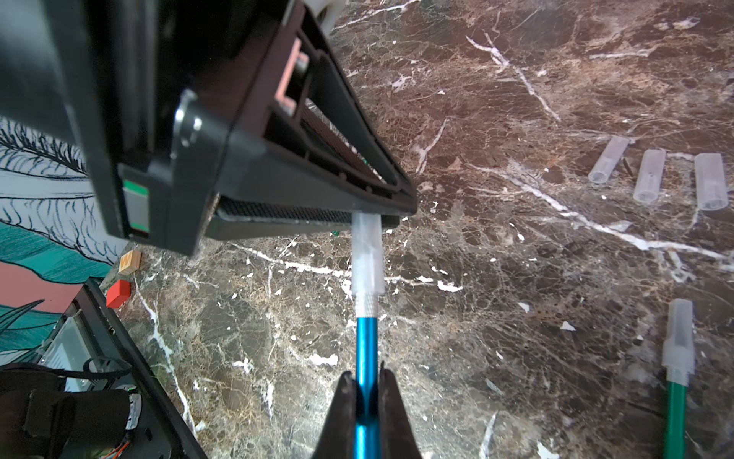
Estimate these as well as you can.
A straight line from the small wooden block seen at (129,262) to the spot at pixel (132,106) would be 51 cm long.
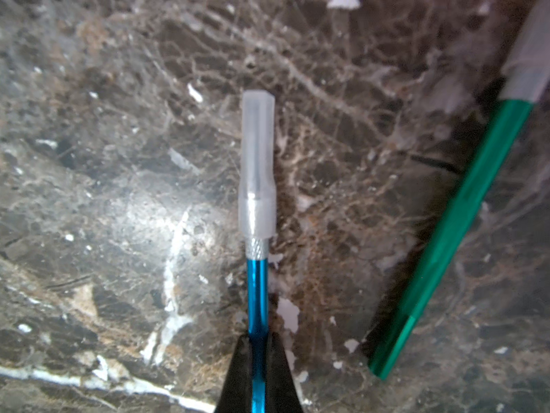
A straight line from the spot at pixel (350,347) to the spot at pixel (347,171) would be 7 cm long.
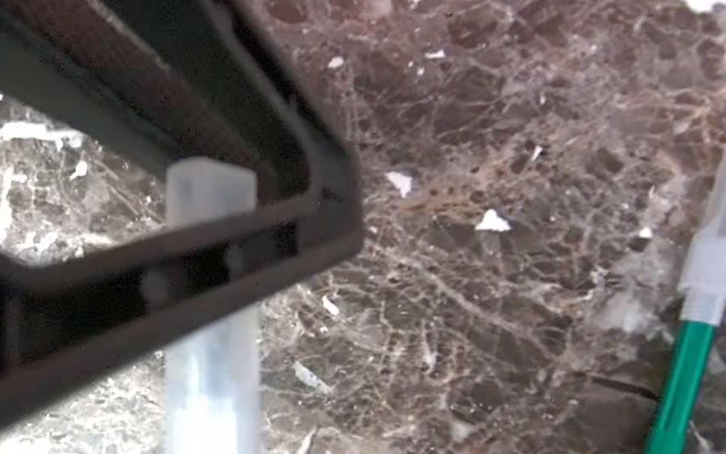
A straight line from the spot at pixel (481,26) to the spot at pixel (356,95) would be 4 cm long.
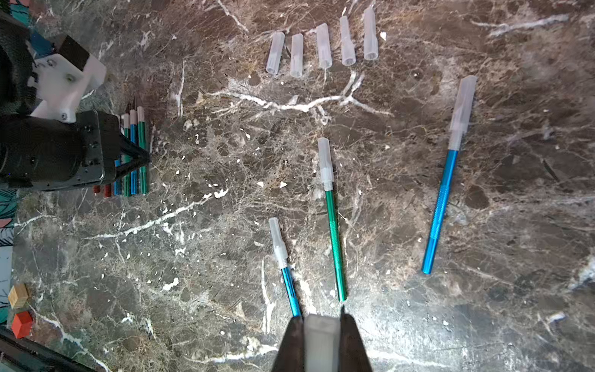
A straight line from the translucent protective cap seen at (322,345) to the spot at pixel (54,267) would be 60 cm long.
